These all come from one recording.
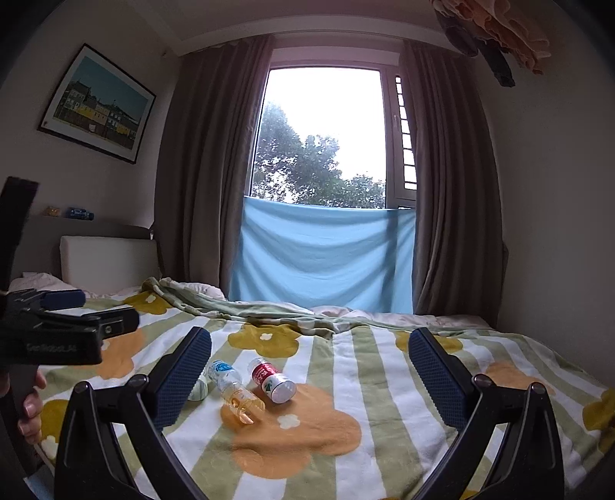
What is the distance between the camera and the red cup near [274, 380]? 44.5 centimetres
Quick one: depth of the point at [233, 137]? 116.0 centimetres
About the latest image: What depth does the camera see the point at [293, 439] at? 32.5 centimetres
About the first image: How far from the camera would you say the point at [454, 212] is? 108.2 centimetres
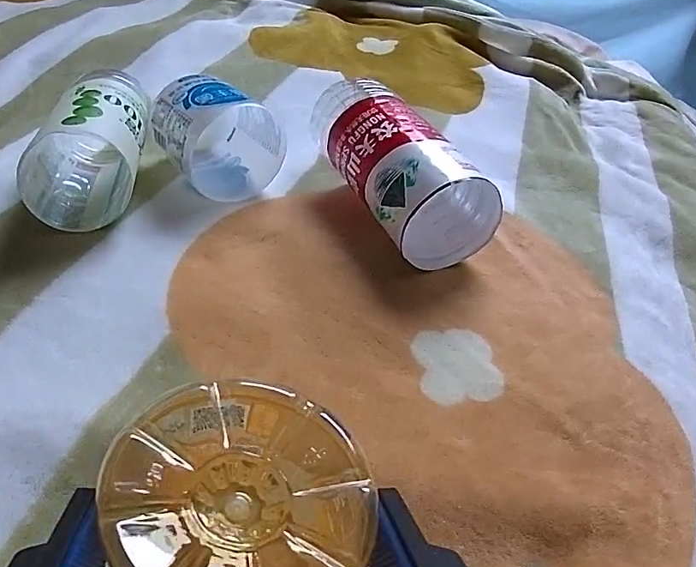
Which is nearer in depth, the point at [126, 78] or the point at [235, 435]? The point at [235, 435]
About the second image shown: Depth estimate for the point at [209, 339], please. 21.2 centimetres
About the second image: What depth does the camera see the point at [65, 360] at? 18.8 centimetres
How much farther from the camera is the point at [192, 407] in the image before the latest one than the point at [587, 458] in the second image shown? 16.6 centimetres
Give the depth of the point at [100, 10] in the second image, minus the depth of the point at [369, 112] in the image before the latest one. -83.3 centimetres
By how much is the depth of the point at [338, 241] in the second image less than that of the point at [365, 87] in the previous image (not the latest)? 102.3 centimetres
